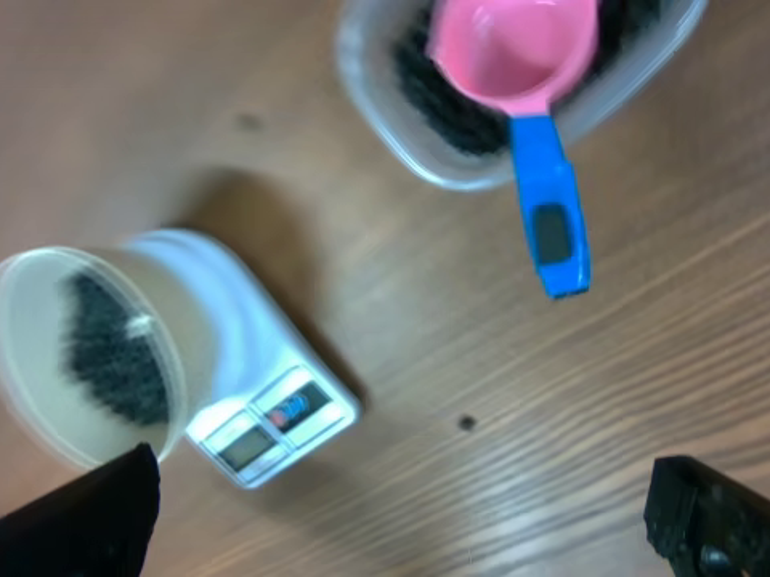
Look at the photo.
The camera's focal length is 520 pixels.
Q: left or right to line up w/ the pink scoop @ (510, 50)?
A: right
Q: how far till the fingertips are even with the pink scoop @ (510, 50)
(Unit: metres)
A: 0.206
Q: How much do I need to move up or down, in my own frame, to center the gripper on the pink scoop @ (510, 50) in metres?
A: up 0.071
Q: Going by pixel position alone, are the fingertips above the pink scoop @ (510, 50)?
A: no
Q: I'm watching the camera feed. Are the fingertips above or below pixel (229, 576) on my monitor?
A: above
